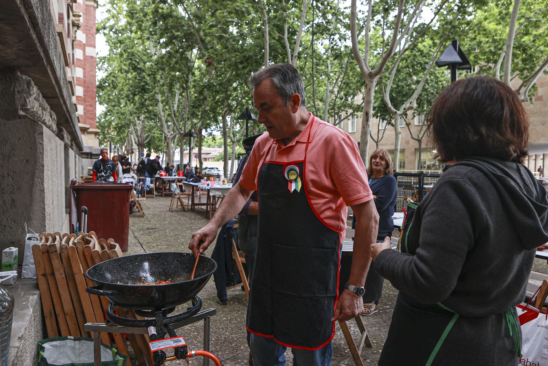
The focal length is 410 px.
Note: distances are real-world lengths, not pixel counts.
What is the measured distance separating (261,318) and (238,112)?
76.9 feet

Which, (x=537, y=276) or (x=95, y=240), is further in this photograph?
(x=537, y=276)

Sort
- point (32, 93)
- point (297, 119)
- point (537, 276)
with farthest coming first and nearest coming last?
point (537, 276), point (32, 93), point (297, 119)

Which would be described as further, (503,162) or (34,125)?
(34,125)

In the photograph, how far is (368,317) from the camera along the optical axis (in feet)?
14.2

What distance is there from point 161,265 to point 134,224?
8486 mm

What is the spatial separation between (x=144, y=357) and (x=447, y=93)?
9.22 ft

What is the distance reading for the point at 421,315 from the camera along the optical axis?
4.74 ft

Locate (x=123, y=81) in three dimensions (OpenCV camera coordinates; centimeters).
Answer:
(-995, -670, 2752)

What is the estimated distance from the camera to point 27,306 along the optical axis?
2.61 metres

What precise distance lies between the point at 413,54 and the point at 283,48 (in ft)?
25.2

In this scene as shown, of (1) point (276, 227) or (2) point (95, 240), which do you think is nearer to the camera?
(1) point (276, 227)

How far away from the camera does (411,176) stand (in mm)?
11017

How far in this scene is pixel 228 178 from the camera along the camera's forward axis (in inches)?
1043

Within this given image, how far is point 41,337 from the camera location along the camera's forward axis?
2.87 meters

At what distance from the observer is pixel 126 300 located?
175 cm

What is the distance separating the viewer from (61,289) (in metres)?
2.92

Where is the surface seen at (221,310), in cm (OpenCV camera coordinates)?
(-57, 139, 451)

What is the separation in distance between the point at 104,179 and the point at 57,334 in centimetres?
913

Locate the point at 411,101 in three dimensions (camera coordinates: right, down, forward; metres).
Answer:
(5.64, -3.35, 16.76)

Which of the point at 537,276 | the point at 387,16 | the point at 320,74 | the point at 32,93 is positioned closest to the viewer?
the point at 32,93

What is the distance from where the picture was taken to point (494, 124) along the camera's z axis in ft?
4.43

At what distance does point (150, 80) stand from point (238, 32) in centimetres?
903
